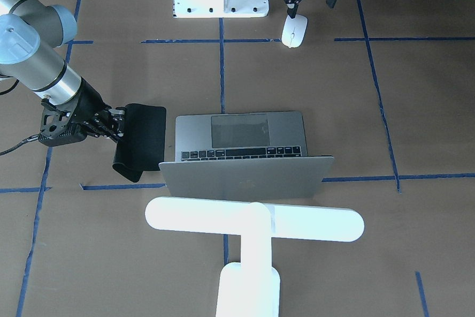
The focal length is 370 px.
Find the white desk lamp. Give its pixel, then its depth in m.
(249, 292), 0.421 m
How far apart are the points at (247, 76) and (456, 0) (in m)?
0.684
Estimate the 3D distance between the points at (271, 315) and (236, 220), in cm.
11.6
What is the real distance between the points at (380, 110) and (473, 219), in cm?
32.1
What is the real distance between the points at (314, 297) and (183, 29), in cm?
74.3
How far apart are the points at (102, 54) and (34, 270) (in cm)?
53.2
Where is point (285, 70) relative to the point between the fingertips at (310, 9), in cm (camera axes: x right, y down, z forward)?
-2.8, 7.8, 22.8
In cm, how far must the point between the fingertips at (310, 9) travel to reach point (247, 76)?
27.1
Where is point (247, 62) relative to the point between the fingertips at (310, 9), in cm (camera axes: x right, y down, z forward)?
-12.7, 5.8, 23.3
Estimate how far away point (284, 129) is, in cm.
88.4
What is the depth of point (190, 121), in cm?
88.6
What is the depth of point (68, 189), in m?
0.814
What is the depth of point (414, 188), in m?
0.848
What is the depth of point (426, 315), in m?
0.738
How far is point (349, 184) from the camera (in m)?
0.846
